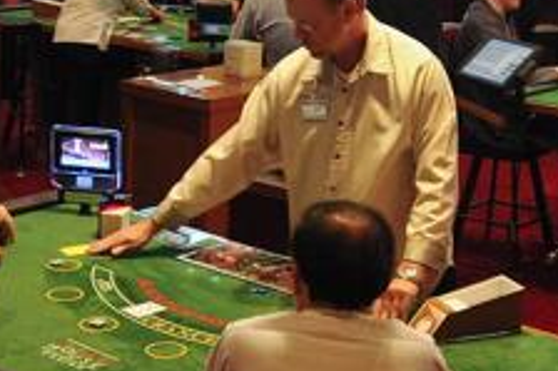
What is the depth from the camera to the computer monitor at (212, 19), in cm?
838.3
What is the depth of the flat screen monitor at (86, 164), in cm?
446.5
